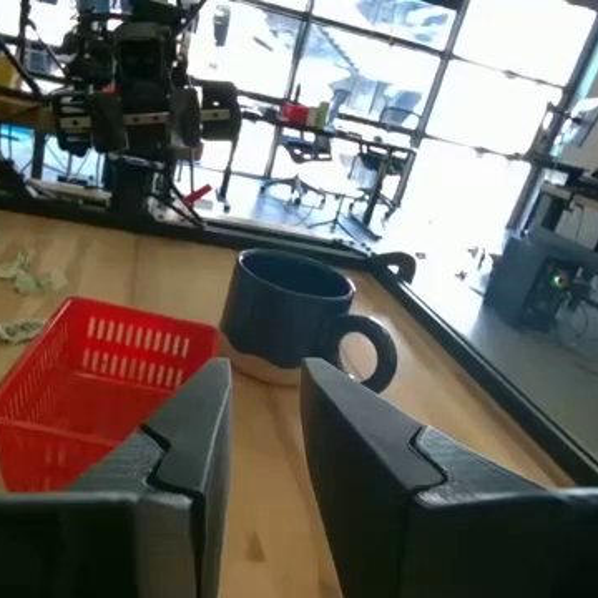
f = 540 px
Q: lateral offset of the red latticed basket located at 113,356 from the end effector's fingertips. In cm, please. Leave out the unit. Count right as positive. -9.4
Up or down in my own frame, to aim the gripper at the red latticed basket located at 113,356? down
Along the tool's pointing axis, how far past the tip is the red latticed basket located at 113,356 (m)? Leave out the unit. 0.261
